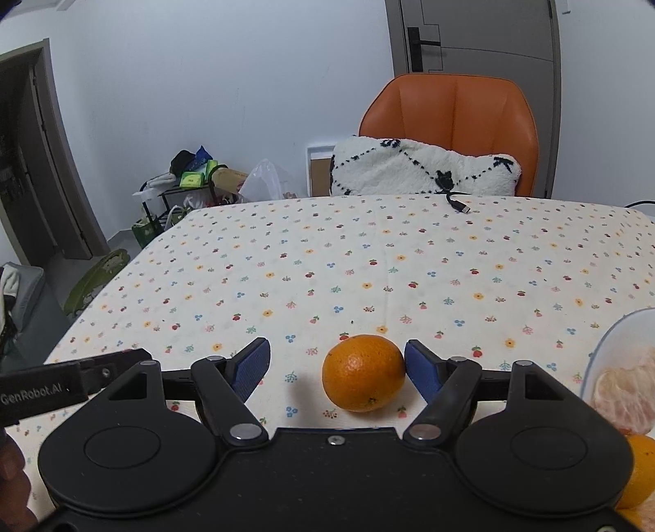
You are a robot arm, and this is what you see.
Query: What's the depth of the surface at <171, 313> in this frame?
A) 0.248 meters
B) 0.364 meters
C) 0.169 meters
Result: A) 0.248 meters
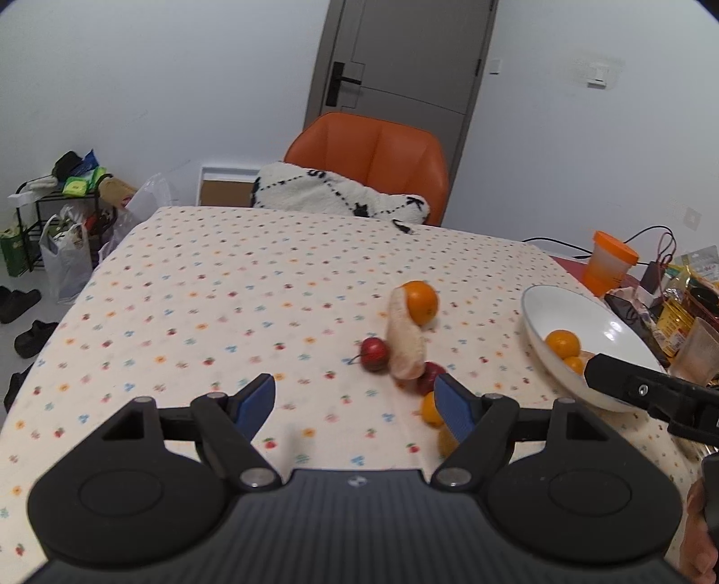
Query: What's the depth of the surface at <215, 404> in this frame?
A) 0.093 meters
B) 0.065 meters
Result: A) 0.093 meters
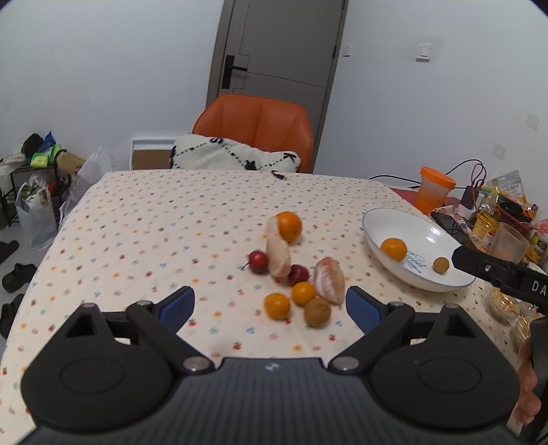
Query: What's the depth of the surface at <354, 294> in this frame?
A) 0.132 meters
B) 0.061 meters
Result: A) 0.132 meters
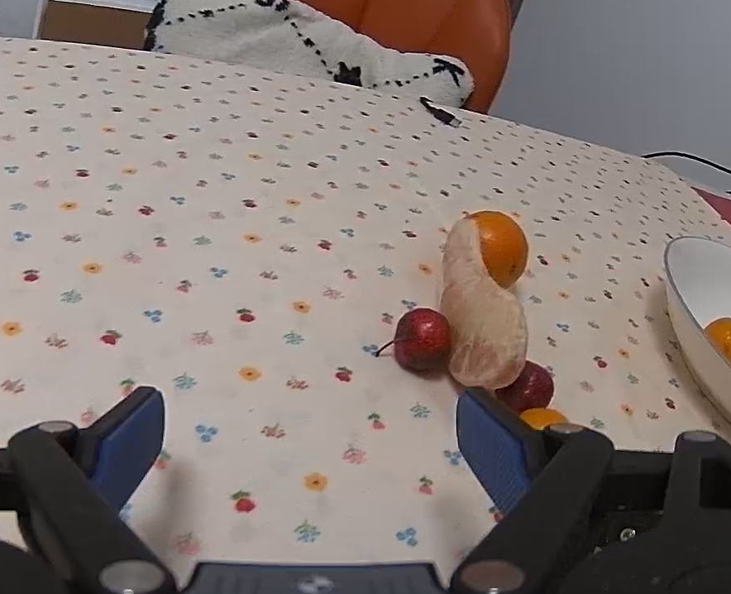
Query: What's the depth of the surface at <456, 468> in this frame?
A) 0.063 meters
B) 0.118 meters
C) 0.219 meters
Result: C) 0.219 meters
